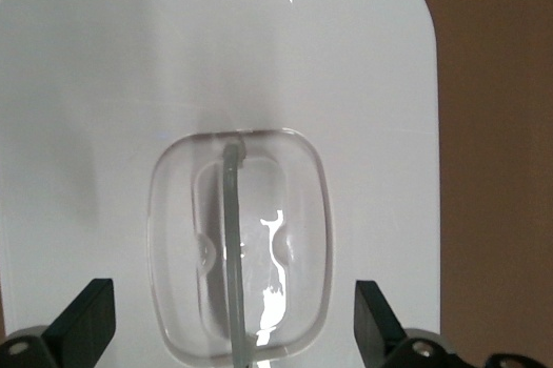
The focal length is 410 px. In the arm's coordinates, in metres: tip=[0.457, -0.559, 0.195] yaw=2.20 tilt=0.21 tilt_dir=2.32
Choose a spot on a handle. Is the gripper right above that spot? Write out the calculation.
Handle: pixel (236, 260)
Going straight down, the gripper lands at: (222, 265)
Error right in the image ≈ 0.007 m
Error up in the image ≈ 0.002 m
Image right, in the arm's axes = (cos(yaw), sin(yaw)) = (cos(2.20), sin(2.20)) = (-0.589, 0.808)
Image up, in the arm's axes = (-sin(yaw), cos(yaw)) = (-0.808, -0.589)
Move = error right × image right + error up × image up = 0.007 × (-0.589, 0.808) + 0.002 × (-0.808, -0.589) = (-0.006, 0.004) m
Target = tip + move = (0.457, -0.559) + (-0.006, 0.004) = (0.451, -0.555) m
Length of the move = √((-0.006)² + 0.004²) = 0.007 m
Lined up (within 0.02 m)? 0.007 < 0.02, so yes
